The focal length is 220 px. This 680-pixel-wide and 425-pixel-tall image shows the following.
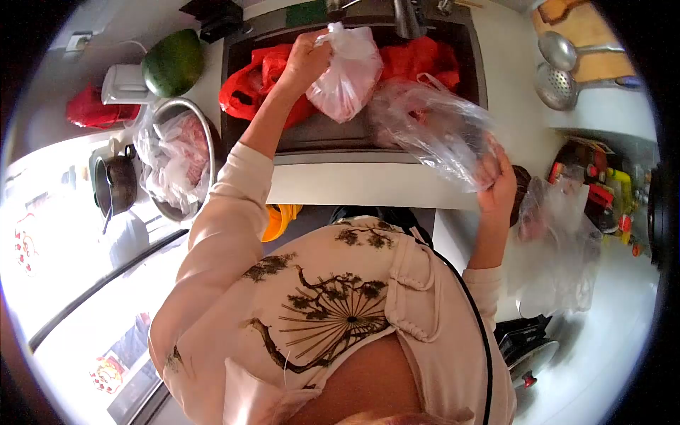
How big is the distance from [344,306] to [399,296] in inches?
2.45

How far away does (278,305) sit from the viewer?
0.565ft

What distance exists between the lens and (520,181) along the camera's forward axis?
1.176ft

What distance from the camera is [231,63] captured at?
1.456 ft

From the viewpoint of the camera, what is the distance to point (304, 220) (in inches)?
49.45

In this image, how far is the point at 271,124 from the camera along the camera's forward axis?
28.5cm

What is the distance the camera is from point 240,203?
303mm

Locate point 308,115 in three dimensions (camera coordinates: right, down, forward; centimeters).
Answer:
(-7.6, -28.5, 56.1)

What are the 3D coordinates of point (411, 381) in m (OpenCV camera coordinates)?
(0.063, 0.137, 0.133)

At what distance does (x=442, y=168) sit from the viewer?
345mm

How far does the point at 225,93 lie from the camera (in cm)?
34.6

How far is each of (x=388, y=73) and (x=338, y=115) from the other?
7.82 inches

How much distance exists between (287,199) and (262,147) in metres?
0.743

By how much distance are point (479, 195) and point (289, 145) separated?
1.627ft

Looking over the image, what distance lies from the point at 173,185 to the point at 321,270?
503mm

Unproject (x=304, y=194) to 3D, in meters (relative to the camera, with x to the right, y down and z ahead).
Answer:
(-0.150, -0.106, 1.031)

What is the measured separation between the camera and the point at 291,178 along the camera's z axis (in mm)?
1032
